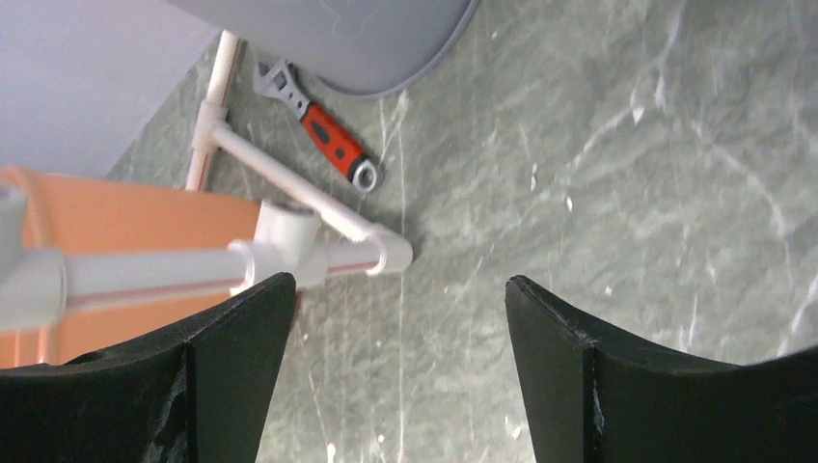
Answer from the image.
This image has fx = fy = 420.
<question>tcp to the bucket seen at column 89, row 216 along the approach axis, how far</question>
<answer>13.9 cm</answer>
<question>Left or right: which way must the jaws travel to line up with the bucket seen at column 89, row 216?</question>
<answer>left</answer>
